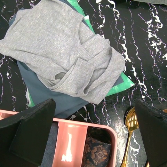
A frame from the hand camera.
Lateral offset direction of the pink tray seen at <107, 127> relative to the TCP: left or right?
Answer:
Right, no doubt.
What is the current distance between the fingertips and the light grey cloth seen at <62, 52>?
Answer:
Roughly 0.247 m.
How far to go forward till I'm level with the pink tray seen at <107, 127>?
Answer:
Something like 0.031 m.
